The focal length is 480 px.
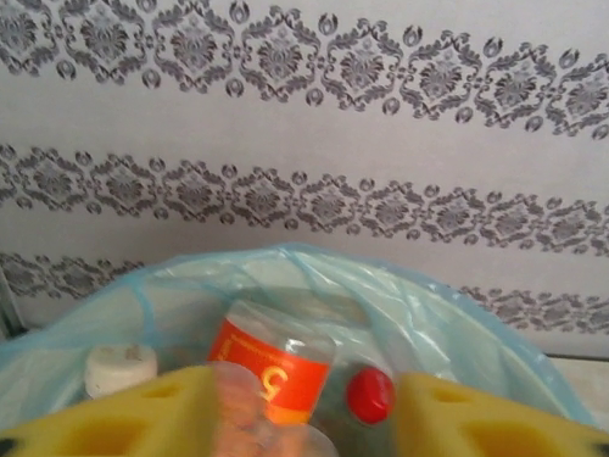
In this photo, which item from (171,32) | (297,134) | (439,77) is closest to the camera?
(171,32)

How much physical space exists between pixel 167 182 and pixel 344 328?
0.212 meters

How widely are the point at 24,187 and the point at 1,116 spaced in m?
0.070

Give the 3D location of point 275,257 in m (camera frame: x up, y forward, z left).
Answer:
(-0.016, 0.257, 0.015)

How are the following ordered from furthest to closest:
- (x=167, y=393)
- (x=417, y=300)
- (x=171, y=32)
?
(x=171, y=32)
(x=417, y=300)
(x=167, y=393)

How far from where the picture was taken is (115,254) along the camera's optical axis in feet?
1.544

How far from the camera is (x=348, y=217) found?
44.9cm

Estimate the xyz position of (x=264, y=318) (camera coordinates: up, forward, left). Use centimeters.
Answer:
(-4.5, 24.3, 2.0)

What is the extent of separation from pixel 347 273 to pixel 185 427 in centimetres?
19.4

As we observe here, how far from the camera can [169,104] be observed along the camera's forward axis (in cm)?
35.9

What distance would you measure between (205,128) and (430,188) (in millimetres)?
202

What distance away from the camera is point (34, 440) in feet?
0.210

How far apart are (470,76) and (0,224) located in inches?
16.85

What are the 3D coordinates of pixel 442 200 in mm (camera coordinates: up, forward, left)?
(26, 437, -126)

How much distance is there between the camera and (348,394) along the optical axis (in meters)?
0.295

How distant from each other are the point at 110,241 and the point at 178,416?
423 mm

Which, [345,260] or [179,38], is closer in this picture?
[345,260]

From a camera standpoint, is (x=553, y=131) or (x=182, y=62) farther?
(x=553, y=131)

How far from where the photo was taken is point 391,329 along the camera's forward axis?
0.272m

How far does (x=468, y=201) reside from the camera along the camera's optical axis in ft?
1.443

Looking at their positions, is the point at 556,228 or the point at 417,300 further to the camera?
the point at 556,228

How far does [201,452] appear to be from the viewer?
0.082 m

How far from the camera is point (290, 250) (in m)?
0.257
